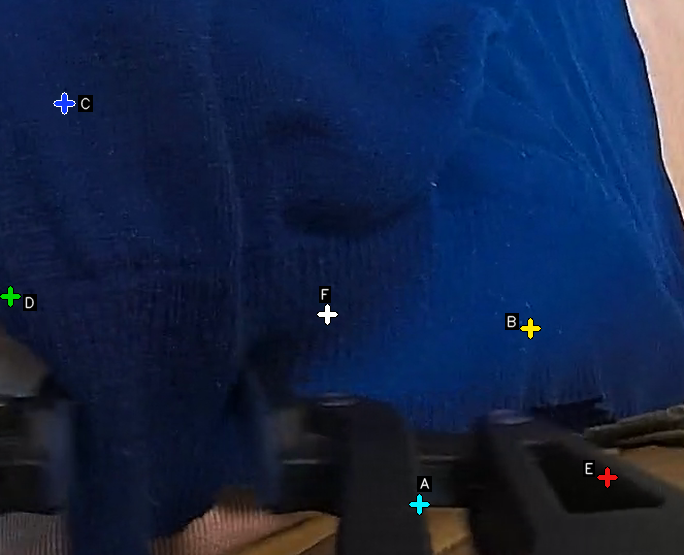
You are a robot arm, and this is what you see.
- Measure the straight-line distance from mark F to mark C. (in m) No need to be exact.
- 0.07 m
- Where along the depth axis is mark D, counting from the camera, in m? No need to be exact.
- 0.11 m
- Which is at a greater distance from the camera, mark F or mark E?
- mark F
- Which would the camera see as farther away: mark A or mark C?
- mark C
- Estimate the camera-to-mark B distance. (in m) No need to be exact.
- 0.22 m
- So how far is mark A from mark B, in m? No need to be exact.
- 0.15 m
